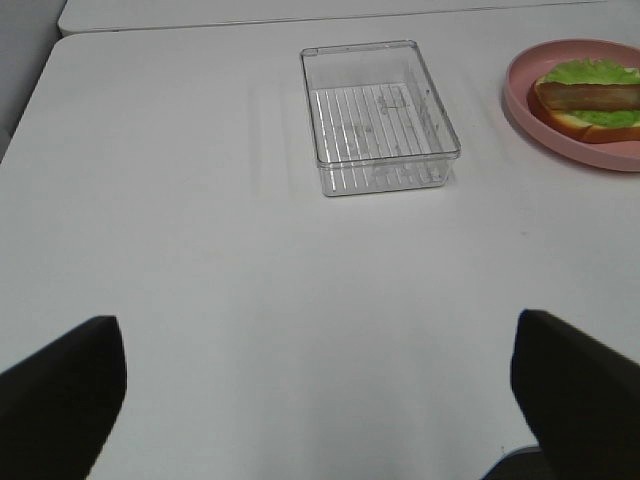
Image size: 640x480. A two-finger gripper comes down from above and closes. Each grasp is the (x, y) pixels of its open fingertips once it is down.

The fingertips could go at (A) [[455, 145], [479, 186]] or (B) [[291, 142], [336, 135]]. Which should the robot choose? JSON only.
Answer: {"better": "B", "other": "finger_hits_object"}

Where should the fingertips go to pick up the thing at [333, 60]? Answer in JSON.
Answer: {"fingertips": [[399, 97], [437, 77]]}

